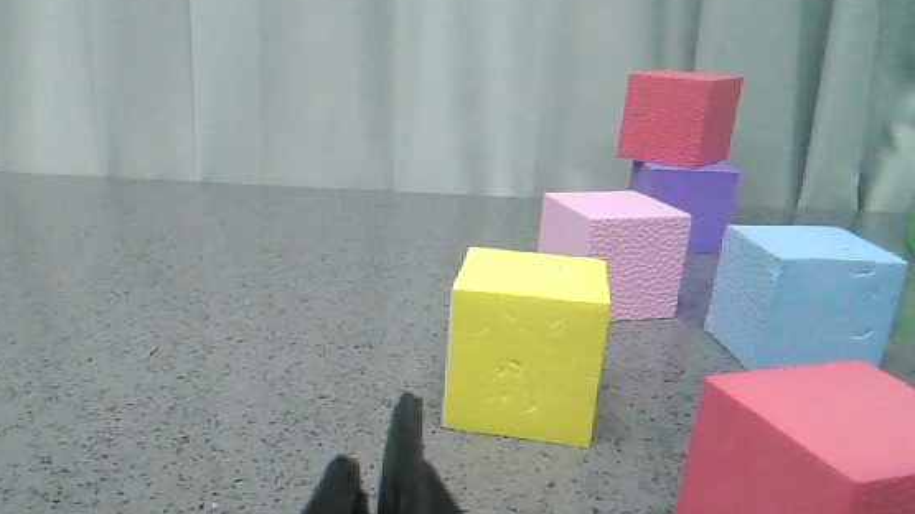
Input: In the camera image, which way does the gripper travel when it goes straight from the block at column 795, row 503 over to the yellow cube at column 528, row 312: left or right?
Output: Left
Input: Would lifting the block at column 795, row 503 straight up in the picture leave it on the left side of the image?
Output: No
